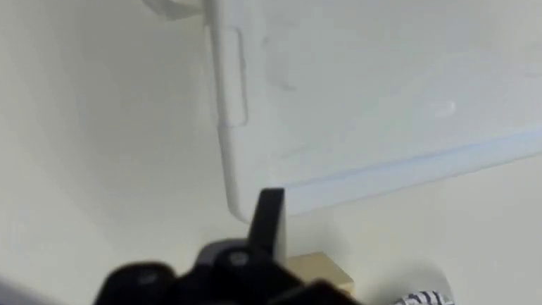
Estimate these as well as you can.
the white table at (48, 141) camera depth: 402 millimetres
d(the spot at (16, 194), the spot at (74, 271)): 79 millimetres
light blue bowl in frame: no
